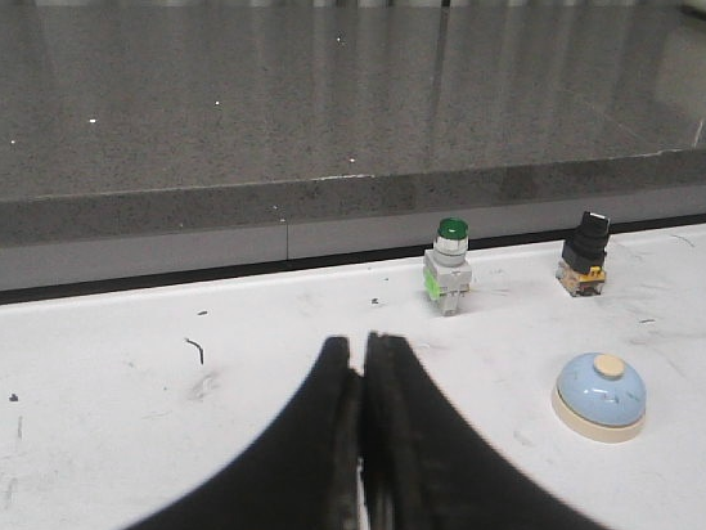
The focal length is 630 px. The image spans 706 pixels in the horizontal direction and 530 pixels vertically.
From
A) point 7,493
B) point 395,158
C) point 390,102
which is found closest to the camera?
point 7,493

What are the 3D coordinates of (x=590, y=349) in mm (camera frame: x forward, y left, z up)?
(509, -192, -68)

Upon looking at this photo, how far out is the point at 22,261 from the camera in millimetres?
518

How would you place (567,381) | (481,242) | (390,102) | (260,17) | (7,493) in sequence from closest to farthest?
(7,493) < (567,381) < (481,242) < (390,102) < (260,17)

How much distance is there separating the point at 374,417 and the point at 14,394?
16.79 inches

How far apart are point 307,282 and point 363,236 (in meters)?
0.07

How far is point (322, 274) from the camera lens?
58.1cm

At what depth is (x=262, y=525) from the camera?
0.209 feet

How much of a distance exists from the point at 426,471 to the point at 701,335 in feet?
1.76

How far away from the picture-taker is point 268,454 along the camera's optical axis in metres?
0.08

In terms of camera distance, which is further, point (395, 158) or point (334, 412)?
point (395, 158)

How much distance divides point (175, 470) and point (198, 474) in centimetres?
1.5

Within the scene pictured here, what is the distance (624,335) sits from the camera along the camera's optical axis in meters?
0.53

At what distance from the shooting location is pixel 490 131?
634 mm

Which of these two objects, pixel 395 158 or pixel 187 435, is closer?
pixel 187 435

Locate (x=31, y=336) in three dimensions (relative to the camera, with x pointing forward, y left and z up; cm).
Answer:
(49.8, 24.7, -5.4)

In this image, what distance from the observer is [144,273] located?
0.56 meters

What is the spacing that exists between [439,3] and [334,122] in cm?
61.0

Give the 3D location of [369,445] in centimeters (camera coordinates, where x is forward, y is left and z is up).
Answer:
(10.2, -0.3, -2.9)

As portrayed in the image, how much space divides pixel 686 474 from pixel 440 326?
20.1 centimetres

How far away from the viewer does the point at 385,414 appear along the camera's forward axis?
9.4 cm

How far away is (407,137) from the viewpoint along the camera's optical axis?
24.22 inches

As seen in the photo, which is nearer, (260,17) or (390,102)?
(390,102)
